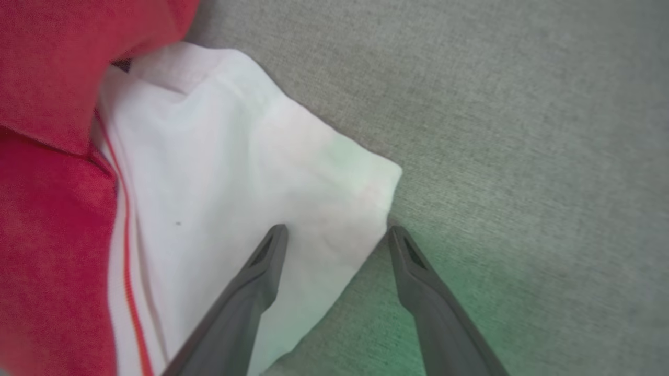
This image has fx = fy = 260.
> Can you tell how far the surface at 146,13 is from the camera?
88 mm
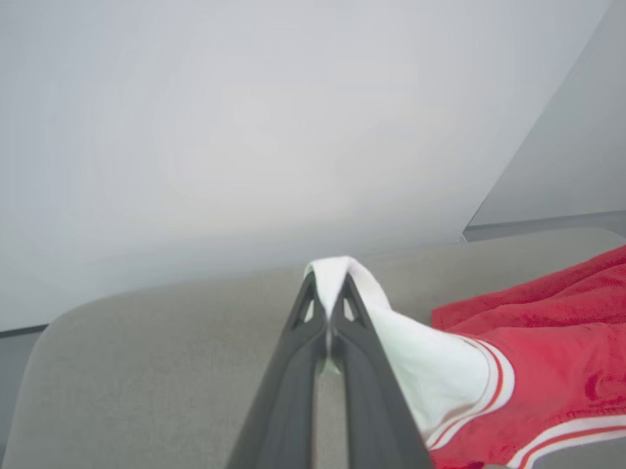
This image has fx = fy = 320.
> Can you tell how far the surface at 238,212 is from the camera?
638 mm
